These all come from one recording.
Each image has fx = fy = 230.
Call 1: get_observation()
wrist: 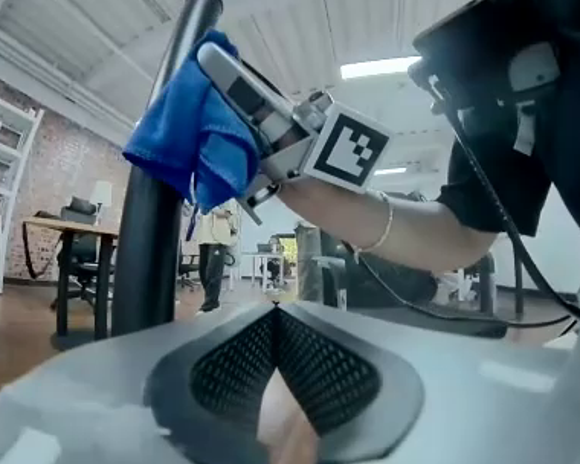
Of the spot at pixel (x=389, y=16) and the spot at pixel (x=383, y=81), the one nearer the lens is the spot at pixel (x=389, y=16).
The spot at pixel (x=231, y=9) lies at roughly 1.39 m from the camera.
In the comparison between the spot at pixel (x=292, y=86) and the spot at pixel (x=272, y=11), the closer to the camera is the spot at pixel (x=272, y=11).
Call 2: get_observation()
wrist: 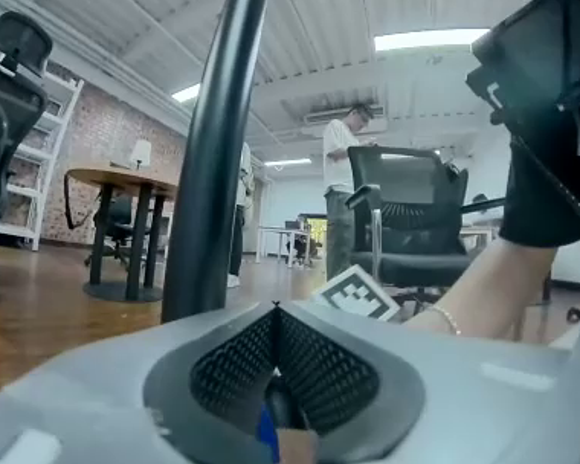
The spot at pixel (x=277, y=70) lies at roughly 2.85 m from the camera.
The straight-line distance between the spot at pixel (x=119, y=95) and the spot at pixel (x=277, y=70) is 2.48 m.
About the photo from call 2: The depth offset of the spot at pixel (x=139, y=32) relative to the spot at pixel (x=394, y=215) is 0.85 m.
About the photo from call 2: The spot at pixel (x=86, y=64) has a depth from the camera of 1.92 m.
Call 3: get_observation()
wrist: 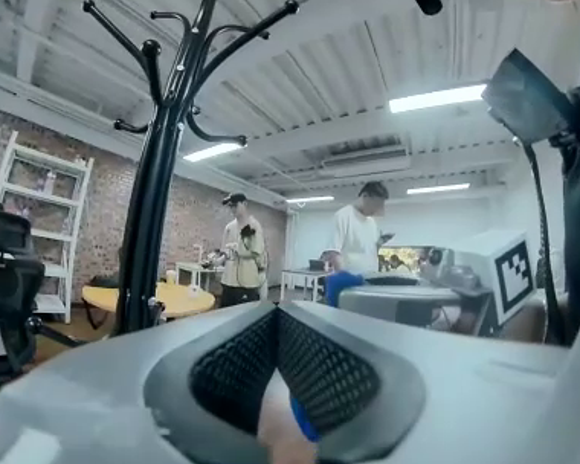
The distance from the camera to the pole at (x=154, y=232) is 0.27 m.
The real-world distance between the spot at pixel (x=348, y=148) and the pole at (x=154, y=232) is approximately 3.79 m.
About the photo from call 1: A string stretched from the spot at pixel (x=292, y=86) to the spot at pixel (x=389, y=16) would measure 1.55 m.
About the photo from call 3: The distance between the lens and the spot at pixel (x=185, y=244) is 4.01 m.
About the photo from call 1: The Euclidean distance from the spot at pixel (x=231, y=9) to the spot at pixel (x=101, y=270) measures 2.30 m.
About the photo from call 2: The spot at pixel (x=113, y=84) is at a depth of 2.39 m.
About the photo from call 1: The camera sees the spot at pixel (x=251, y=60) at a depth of 2.27 m.
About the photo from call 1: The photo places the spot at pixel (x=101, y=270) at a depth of 1.15 m.
